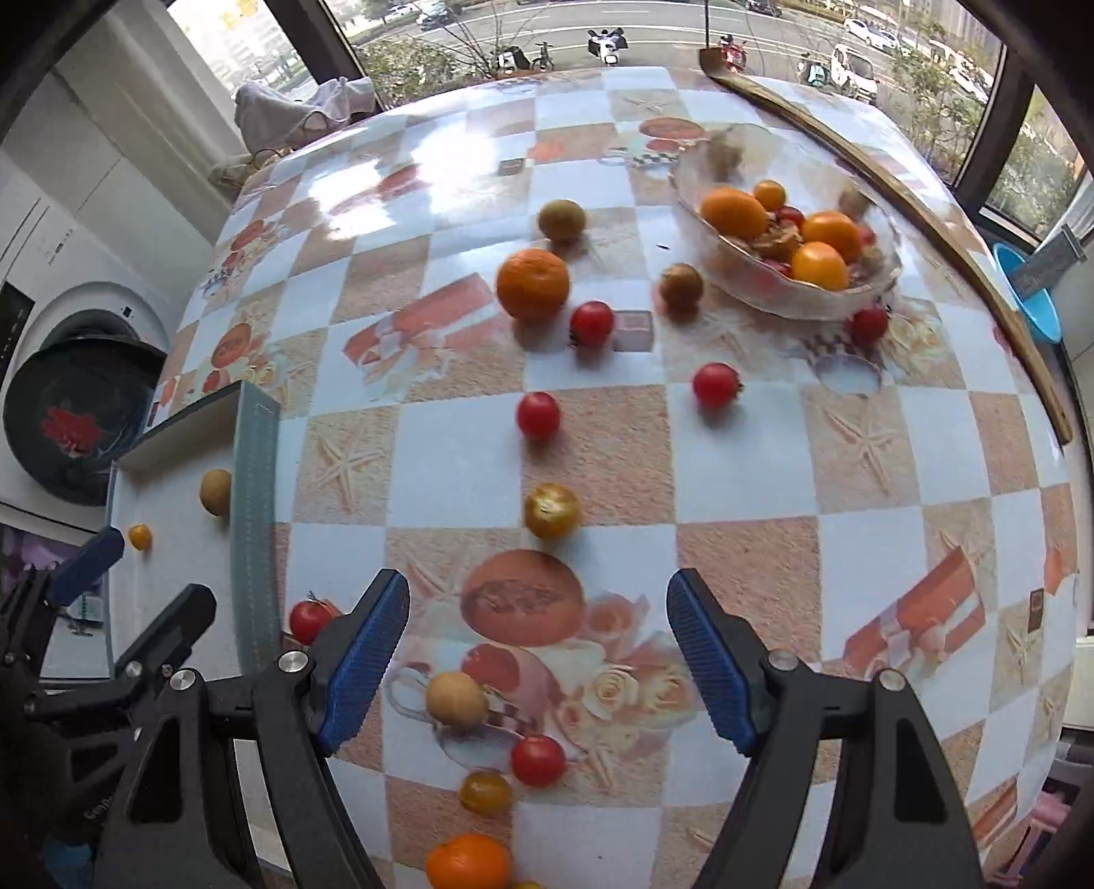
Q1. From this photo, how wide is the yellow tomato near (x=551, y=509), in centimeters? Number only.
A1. 2.2

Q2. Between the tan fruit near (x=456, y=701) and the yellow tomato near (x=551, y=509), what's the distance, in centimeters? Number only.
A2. 8.5

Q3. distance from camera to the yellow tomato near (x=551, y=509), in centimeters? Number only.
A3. 15.7

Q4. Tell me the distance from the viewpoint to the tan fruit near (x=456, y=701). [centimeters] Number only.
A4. 14.3

